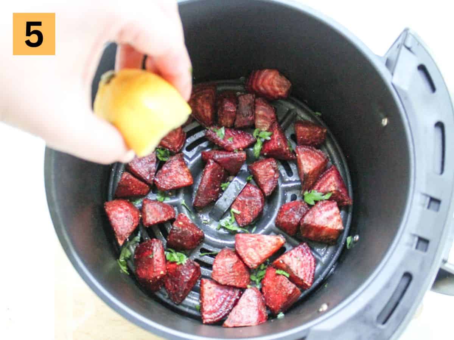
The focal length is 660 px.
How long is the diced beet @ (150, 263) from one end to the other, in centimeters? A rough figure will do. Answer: 4 cm
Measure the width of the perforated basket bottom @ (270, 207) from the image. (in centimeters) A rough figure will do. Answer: 20 cm
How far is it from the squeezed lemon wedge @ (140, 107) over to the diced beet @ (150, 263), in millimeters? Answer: 165 mm
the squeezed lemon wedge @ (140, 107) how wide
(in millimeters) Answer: 51 mm
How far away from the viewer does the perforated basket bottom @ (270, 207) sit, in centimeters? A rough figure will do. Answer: 55 cm
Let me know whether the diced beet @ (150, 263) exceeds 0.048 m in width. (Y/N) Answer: N
